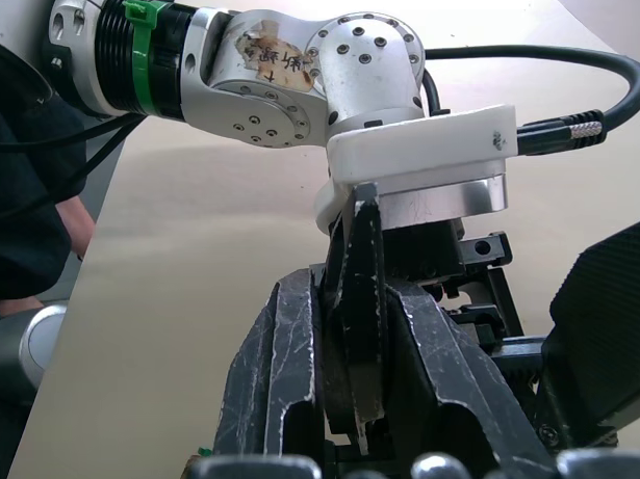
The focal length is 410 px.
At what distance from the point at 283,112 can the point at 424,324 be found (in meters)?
0.15

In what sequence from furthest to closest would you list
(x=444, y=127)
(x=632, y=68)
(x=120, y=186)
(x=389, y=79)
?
(x=120, y=186), (x=389, y=79), (x=632, y=68), (x=444, y=127)

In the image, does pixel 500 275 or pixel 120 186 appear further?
pixel 120 186

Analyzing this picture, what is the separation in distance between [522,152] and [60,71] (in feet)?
0.69

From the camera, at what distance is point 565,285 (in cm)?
10.4

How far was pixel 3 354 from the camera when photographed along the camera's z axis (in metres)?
0.34

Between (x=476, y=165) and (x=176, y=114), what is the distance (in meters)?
0.17

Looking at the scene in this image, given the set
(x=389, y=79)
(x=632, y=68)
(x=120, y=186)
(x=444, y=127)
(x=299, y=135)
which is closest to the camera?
(x=444, y=127)

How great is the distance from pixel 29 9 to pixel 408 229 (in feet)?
0.67

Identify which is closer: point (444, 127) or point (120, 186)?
point (444, 127)

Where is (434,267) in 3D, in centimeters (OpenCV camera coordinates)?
(3.6, 0.9, 13.0)

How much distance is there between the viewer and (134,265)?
0.23 meters

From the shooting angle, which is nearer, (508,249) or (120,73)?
(508,249)

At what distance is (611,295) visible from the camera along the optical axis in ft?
0.28

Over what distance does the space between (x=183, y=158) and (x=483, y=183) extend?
0.23 metres

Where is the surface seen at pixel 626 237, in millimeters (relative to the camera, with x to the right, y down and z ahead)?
(61, 0, 81)

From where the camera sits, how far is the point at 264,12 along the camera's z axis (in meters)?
0.19

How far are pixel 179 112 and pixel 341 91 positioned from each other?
0.09 m

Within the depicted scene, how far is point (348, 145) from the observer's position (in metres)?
0.10

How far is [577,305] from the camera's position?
9.8cm

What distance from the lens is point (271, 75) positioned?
186 mm

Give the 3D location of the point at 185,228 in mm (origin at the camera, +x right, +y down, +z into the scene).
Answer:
(-80, -7, 245)

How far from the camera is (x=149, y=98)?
0.20m
